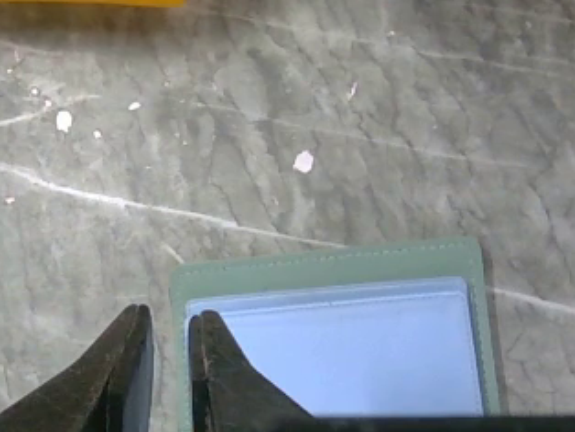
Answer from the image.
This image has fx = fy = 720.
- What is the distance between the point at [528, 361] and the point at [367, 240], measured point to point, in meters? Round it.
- 0.06 m
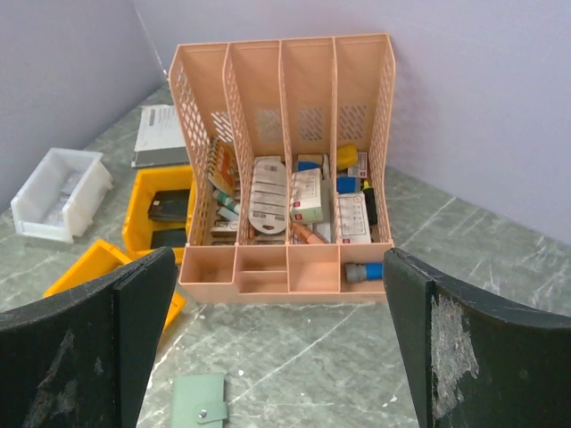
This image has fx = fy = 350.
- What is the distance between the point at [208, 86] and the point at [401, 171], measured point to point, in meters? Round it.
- 0.41 m
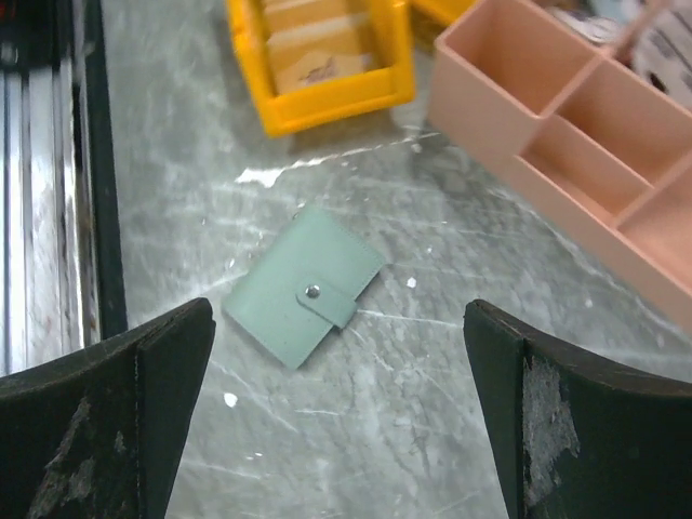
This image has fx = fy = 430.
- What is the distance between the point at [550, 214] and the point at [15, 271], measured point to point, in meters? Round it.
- 0.43 m
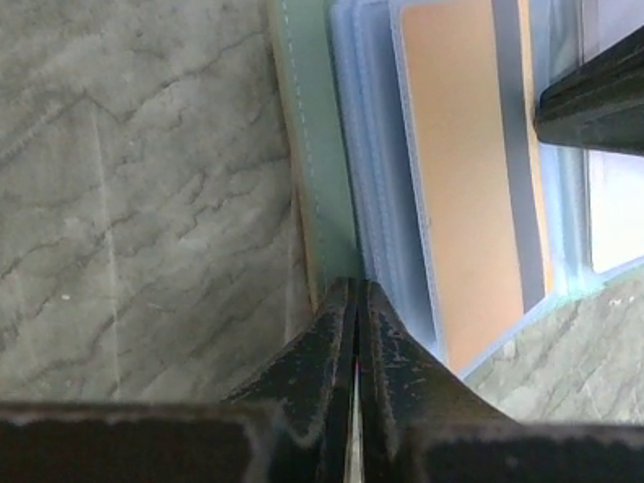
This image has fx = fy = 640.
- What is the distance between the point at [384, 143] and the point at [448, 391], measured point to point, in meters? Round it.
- 0.07 m
